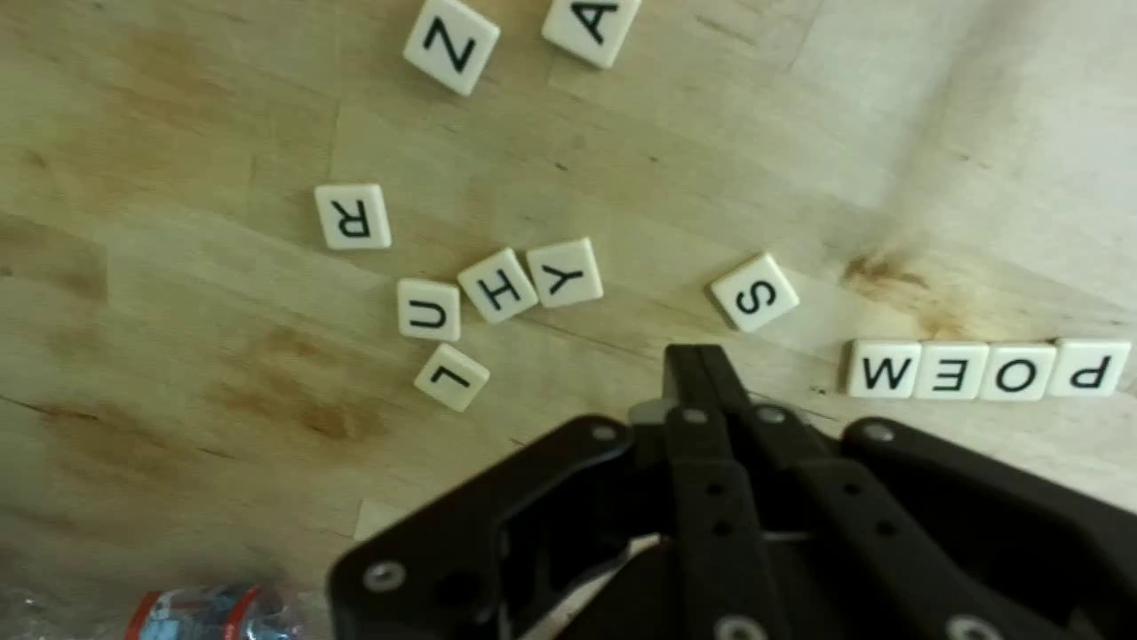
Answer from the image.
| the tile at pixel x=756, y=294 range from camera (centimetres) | 19 |
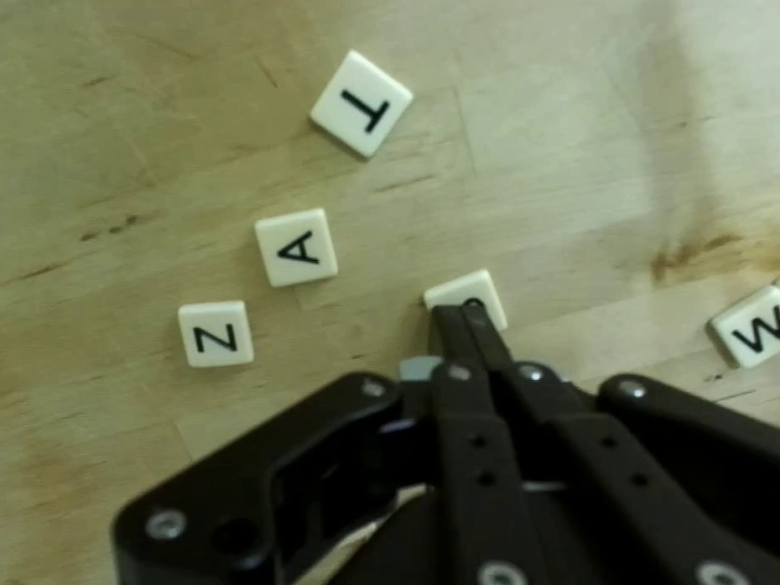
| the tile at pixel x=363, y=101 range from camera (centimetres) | 15 |
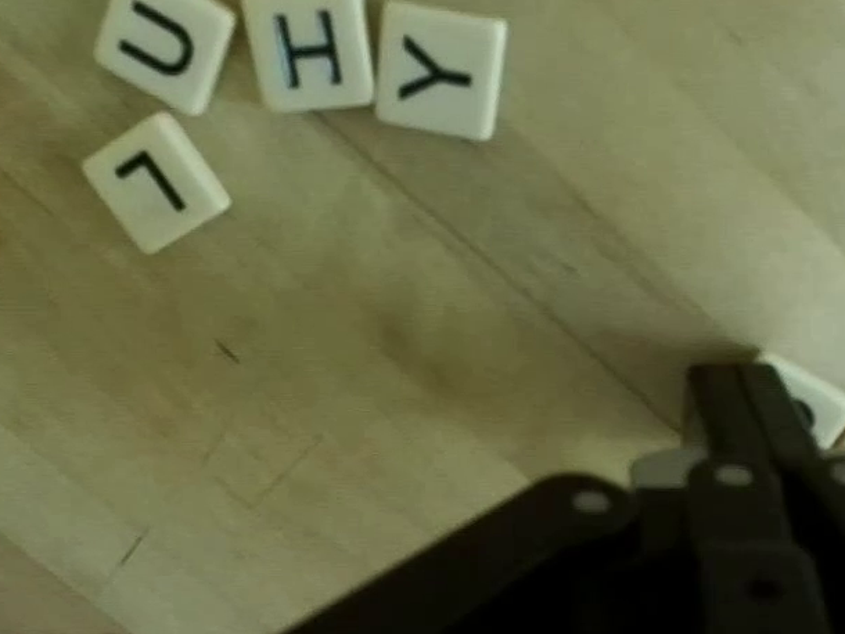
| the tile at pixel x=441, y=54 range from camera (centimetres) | 15 |
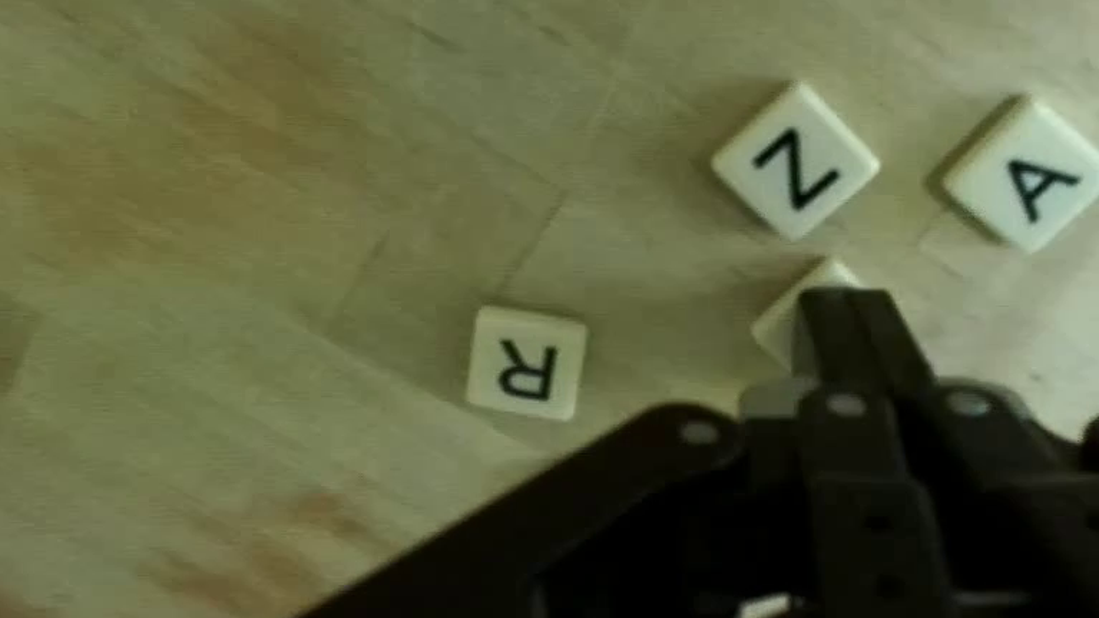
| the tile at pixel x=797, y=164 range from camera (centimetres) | 16 |
